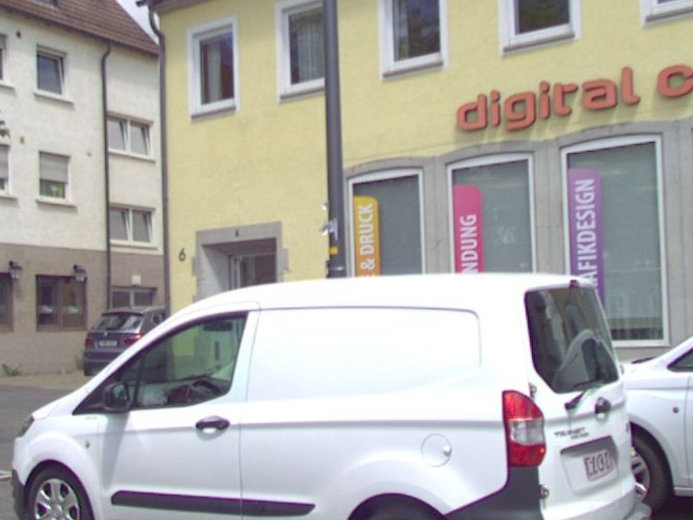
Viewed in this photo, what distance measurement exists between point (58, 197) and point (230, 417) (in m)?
21.3

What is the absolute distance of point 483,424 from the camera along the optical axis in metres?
4.84

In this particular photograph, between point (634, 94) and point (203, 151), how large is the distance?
7.68m

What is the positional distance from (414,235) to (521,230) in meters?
1.76

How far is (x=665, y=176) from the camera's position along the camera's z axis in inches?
563

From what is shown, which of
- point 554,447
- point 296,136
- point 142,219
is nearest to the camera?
point 554,447

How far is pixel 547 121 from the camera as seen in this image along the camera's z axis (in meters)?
15.2

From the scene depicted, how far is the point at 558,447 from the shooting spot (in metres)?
4.86

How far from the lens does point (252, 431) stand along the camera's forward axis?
5.43 m

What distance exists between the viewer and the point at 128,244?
2751 cm

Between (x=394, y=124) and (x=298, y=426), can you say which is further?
(x=394, y=124)

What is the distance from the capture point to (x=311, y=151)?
56.7ft

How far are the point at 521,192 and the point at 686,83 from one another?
2647 mm

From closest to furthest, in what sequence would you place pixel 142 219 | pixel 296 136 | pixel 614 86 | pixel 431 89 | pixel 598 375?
pixel 598 375, pixel 614 86, pixel 431 89, pixel 296 136, pixel 142 219

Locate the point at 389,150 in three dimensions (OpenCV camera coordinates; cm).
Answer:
(64, -168, 1650)

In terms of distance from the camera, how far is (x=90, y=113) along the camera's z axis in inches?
1039

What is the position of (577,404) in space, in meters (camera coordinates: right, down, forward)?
(1.06, 0.66, 4.93)

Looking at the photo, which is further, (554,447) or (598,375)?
(598,375)

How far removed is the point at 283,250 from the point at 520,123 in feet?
15.0

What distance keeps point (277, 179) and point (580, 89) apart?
5.31 meters

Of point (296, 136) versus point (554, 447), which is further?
point (296, 136)

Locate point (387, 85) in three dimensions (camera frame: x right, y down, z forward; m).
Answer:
(0.62, -2.70, 16.55)

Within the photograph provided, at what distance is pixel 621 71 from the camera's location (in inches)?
576
